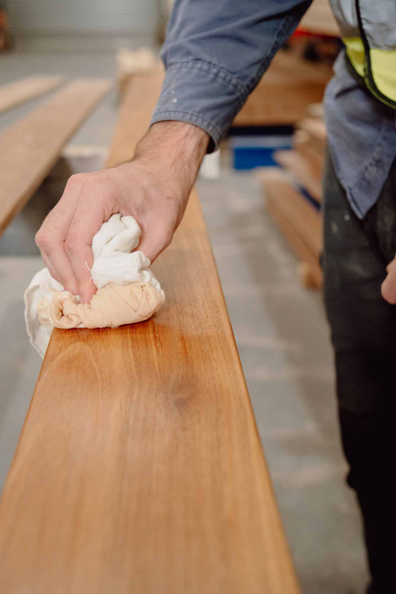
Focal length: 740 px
The distance between the lens and the white cloth rag near (103, 275) is 80 cm.
